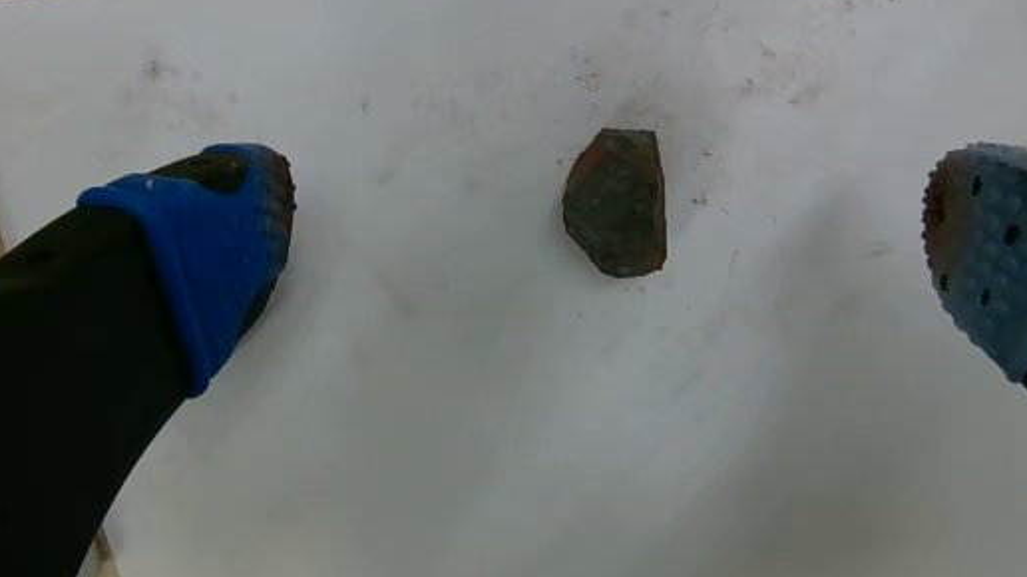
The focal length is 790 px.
Q: What's the minimum gripper opening that fits around the rock? Round it. Write numbers in words.
A: Two centimetres
Q: How long is the rock please? Round it. Write numbers in words.
A: Three centimetres
Q: the depth at the rock? Round it. Write numbers in words.
A: Fourteen centimetres
